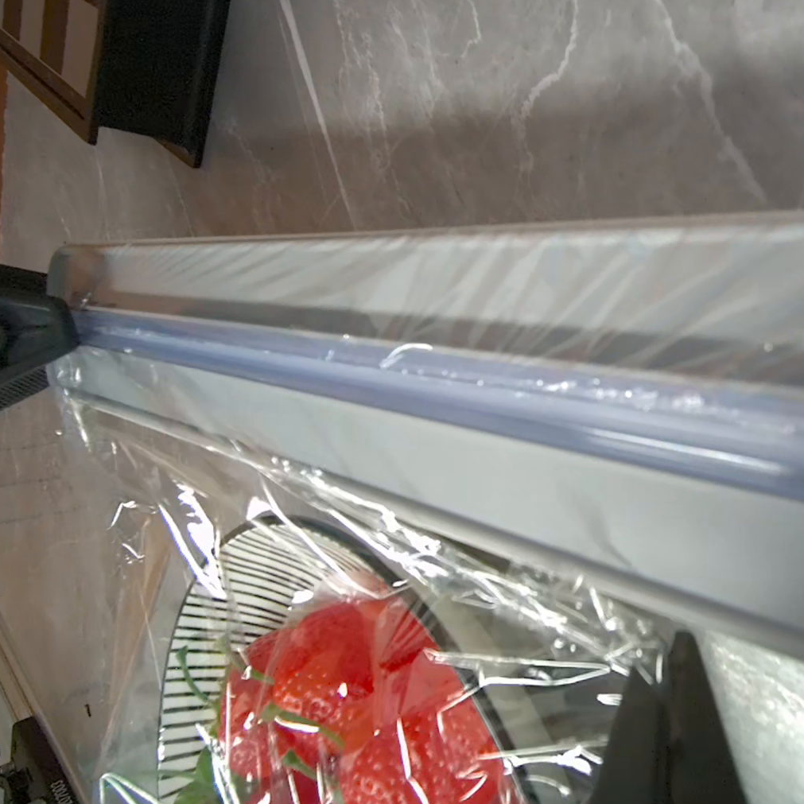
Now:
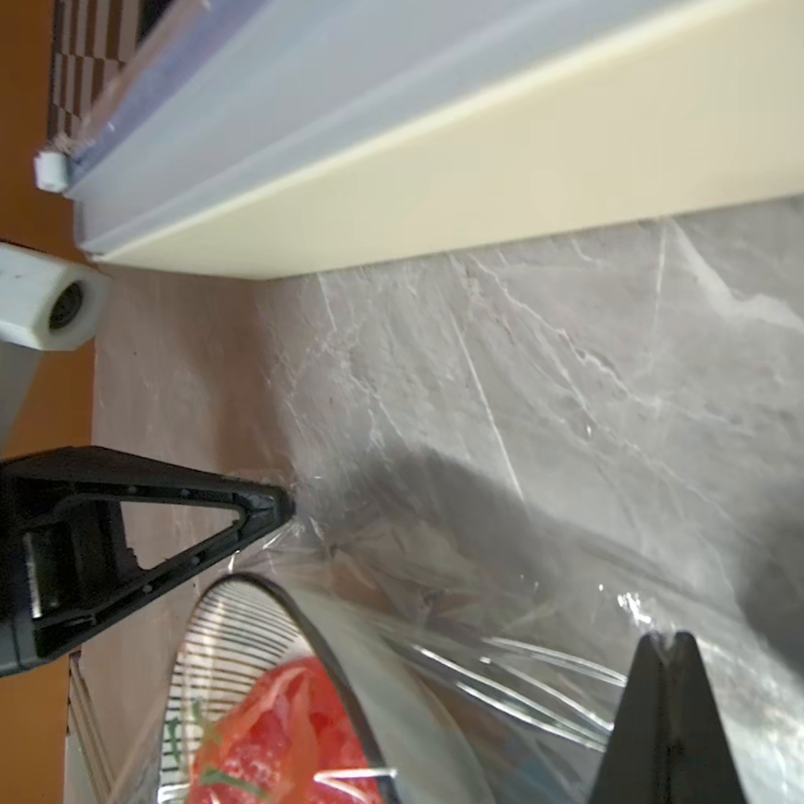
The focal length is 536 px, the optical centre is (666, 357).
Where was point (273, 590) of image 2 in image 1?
[344, 539]
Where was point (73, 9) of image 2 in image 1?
out of view
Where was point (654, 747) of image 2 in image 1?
on the gripper
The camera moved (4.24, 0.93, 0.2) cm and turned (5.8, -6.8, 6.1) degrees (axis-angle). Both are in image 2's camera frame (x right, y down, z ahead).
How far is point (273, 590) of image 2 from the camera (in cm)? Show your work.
In image 1: (344, 539)
Lens distortion: small, but non-square pixels can throw off triangulation
Estimated depth ≈ 14.3 cm
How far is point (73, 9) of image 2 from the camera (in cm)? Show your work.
In image 1: out of view, so can't triangulate
Estimated depth ≈ 37.0 cm
